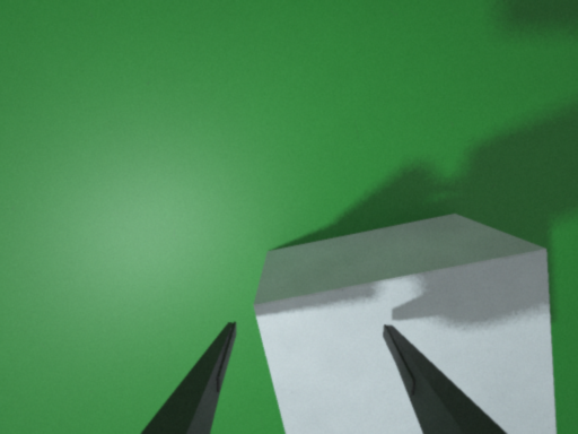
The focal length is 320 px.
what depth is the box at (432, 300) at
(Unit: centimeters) ~15.0 centimeters
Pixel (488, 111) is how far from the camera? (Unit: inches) ~8.4 inches
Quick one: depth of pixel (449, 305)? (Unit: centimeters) ~15.1 centimeters
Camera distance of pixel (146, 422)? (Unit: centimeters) ~26.7 centimeters
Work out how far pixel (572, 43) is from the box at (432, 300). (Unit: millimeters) ~198 millimeters
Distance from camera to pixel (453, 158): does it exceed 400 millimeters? no
